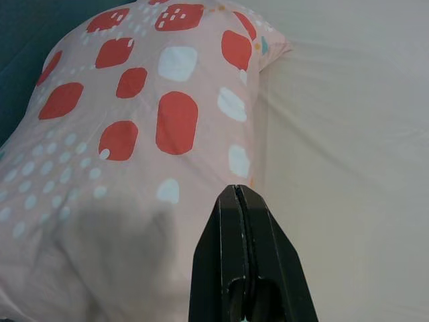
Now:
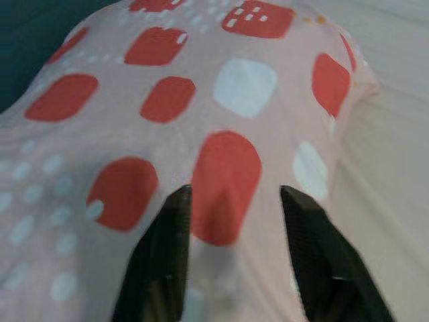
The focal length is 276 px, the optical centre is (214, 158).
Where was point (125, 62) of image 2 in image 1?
[96, 67]
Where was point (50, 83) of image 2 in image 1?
[48, 95]
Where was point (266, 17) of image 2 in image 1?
[184, 15]
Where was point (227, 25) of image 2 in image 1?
[159, 26]
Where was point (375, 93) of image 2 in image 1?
[288, 49]
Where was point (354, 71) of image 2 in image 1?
[254, 37]
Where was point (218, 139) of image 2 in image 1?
[168, 98]
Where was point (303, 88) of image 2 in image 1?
[217, 55]
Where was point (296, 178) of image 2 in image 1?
[222, 110]
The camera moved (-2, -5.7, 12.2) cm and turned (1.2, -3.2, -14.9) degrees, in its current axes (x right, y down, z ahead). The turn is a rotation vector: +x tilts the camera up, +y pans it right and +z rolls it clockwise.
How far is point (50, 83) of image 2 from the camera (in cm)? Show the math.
In image 1: (48, 95)
Lens distortion: small
Without the rotation = (48, 95) rotated by (-1.2, 3.2, 14.9) degrees = (89, 66)
Parallax in x = 89 − 50 = 39 px
Pixels from centre = 89 − 214 = -125 px
Depth = (focal length × move right − pixels from centre × move ahead) / parallax = (276 × (-2) − (-125) × 12.2) / 39 = (-552 − (-1525)) / 39 = 973 / 39 = 24.9 cm
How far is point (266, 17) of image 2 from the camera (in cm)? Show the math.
In image 1: (184, 15)
Lens distortion: small
Without the rotation = (184, 15) rotated by (-1.2, 3.2, 14.9) degrees = (236, 21)
Parallax in x = 236 − 266 = -30 px
Pixels from centre = 236 − 214 = 22 px
Depth = (focal length × move right − pixels from centre × move ahead) / parallax = (276 × (-2) − 22 × 12.2) / (-30) = (-552 − 268.4) / (-30) = -820.4 / (-30) = 27.3 cm
